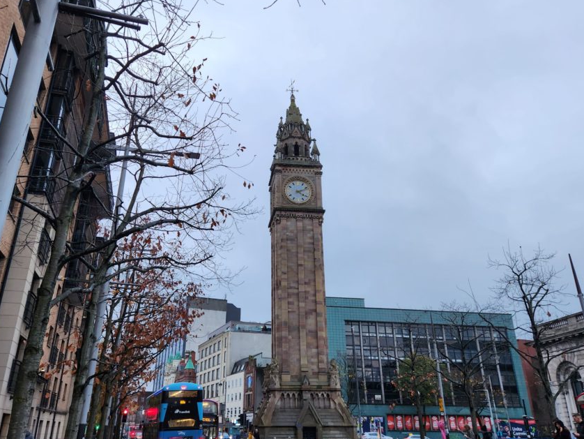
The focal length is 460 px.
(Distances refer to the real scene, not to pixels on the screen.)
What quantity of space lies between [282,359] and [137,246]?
34.4 metres

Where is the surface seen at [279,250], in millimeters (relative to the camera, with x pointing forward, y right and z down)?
(51758, -1488, 3457)

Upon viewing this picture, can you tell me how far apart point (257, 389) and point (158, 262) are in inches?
2587

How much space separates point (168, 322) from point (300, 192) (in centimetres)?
3651

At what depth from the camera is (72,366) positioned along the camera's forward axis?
3018 cm

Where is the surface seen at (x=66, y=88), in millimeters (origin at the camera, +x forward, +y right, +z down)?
(22118, -11007, -6387)

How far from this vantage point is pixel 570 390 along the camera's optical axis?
37.8 meters

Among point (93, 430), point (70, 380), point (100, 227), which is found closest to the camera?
point (93, 430)

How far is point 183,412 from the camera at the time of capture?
88.4 feet

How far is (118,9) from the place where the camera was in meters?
7.25

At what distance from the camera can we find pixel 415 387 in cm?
3106

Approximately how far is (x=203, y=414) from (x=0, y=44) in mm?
23971

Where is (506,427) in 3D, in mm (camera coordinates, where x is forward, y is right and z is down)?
(66973, 30607, 29668)

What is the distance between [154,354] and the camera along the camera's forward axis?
20.9m

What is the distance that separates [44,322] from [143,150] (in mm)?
3429

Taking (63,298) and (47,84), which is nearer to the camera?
(63,298)

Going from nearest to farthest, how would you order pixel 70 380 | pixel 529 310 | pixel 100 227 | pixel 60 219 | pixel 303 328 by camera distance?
pixel 60 219
pixel 100 227
pixel 529 310
pixel 70 380
pixel 303 328

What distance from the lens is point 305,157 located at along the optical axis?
57367 mm

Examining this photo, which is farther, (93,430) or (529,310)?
(529,310)

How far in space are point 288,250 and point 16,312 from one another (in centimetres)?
3420

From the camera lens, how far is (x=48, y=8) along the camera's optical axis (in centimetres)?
575

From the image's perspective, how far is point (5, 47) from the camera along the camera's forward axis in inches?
624

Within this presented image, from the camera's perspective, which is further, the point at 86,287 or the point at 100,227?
the point at 100,227
